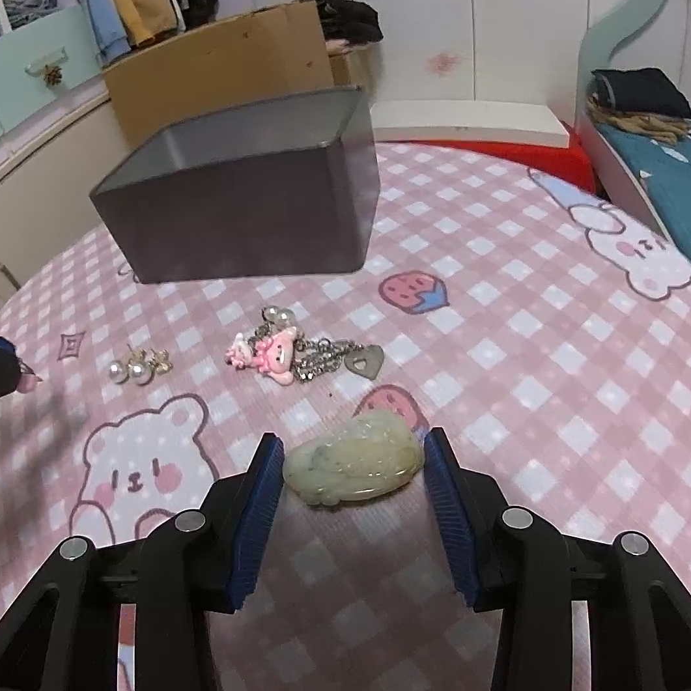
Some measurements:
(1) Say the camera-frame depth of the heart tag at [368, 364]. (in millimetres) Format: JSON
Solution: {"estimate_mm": 159}
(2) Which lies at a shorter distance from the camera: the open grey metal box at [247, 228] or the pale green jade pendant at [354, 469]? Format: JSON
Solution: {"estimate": "pale green jade pendant"}
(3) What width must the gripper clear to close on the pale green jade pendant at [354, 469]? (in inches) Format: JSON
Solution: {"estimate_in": 1.0}
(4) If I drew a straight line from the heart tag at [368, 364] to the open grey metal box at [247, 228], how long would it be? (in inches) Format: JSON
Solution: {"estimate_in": 3.4}
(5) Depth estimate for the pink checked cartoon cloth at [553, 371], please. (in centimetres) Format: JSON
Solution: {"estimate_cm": 14.2}
